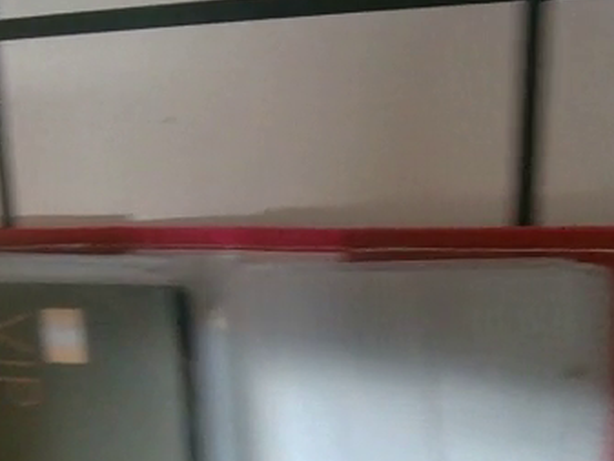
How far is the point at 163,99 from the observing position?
0.131 meters

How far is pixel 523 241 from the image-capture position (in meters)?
0.119

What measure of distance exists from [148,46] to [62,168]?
0.097ft

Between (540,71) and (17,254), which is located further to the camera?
(17,254)

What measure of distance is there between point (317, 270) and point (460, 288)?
0.079 ft

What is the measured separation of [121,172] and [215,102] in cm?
2.3

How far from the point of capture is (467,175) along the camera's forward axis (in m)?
0.121

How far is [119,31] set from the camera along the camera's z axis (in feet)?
0.430

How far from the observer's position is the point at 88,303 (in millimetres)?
135

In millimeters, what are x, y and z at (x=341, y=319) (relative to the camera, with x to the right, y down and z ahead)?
(6, 15, 124)

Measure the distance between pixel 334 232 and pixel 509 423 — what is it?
44mm

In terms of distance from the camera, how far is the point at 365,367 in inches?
4.89

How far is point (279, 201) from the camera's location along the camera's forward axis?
129 mm

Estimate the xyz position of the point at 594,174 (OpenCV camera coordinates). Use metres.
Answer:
(0.045, -0.009, 0.117)

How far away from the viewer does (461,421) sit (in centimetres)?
12.2

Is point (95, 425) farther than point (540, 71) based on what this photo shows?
Yes

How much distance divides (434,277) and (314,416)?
0.107 ft

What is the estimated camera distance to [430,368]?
122 mm

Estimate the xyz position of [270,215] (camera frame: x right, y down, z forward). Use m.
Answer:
(-0.007, -0.003, 0.130)

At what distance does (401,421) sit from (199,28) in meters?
0.077
